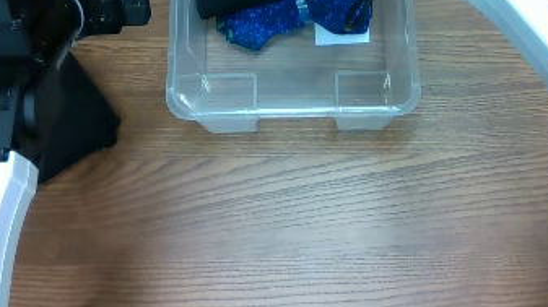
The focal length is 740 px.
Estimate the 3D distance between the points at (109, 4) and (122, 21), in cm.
2.4
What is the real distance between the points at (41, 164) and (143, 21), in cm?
19.2
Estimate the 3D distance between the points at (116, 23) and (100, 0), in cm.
2.4
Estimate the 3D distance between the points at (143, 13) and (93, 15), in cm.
4.4
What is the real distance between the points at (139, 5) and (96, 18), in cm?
3.8
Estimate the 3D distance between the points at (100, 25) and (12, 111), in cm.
18.6
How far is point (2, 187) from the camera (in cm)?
44.1
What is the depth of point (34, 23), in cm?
53.7
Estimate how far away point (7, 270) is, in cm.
45.1
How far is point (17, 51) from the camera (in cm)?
50.1
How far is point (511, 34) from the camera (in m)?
0.560
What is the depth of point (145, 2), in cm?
64.2
